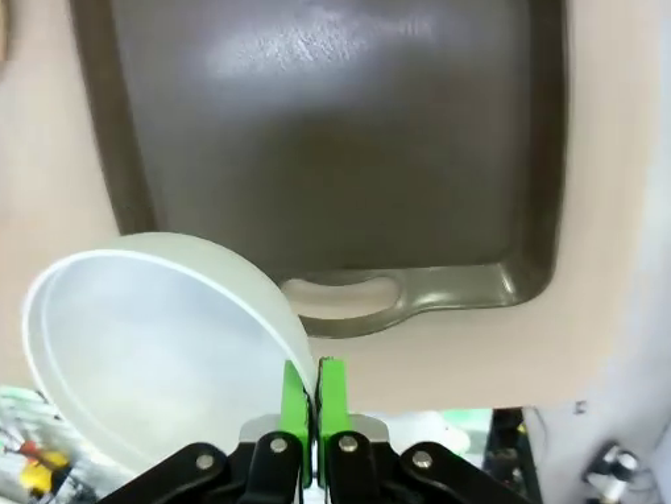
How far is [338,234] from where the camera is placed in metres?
0.317

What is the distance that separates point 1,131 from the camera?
30.2 cm

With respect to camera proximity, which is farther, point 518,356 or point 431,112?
point 518,356

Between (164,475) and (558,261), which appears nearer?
(164,475)

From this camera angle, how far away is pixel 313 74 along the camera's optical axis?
0.268m

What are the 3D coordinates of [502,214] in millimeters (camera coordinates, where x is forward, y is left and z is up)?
(298, -109, 25)

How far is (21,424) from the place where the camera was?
727 mm

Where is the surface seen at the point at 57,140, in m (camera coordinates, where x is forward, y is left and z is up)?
(0.304, 0.203, 0.083)

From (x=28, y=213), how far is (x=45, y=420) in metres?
0.566

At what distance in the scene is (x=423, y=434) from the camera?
1.781ft

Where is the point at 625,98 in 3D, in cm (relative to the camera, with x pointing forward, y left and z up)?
(25.3, -18.4, 9.7)

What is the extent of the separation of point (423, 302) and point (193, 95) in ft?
0.655

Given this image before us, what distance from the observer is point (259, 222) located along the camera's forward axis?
1.046ft

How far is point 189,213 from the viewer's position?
321 millimetres

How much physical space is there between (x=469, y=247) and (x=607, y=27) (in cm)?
17.1

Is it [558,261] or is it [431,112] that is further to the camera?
[558,261]

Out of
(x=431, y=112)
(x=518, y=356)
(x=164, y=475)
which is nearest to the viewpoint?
(x=164, y=475)

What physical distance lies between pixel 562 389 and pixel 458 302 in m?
0.153

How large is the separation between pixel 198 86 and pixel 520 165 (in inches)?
8.12

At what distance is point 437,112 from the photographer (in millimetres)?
272

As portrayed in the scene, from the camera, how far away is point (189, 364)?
17.9cm

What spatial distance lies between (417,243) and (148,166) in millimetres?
190

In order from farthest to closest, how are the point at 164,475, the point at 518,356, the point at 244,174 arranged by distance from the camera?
the point at 518,356 → the point at 244,174 → the point at 164,475
